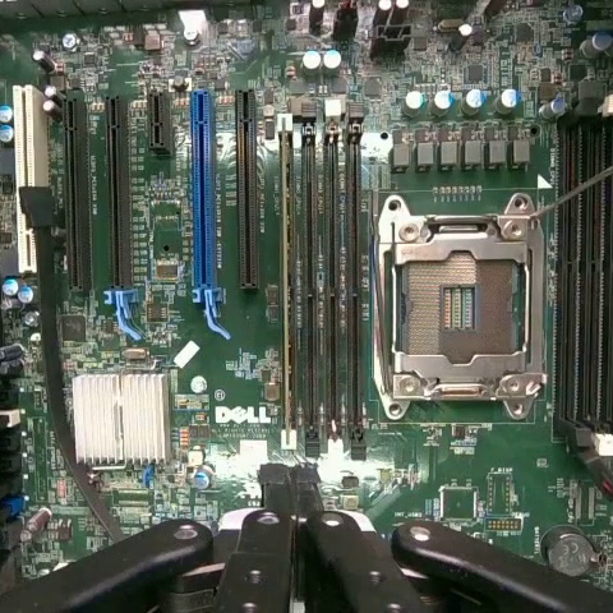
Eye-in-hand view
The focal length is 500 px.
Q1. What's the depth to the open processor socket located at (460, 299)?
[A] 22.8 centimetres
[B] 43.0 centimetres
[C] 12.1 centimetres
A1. A

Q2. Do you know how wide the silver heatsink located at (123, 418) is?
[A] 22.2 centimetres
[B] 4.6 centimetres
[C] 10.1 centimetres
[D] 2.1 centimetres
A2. B

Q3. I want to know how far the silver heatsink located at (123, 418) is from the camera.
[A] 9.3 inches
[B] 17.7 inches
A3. A

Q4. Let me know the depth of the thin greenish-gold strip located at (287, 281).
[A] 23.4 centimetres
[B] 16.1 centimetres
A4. A

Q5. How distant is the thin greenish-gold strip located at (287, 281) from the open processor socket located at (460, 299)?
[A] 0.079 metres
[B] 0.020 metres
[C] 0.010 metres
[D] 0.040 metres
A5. A

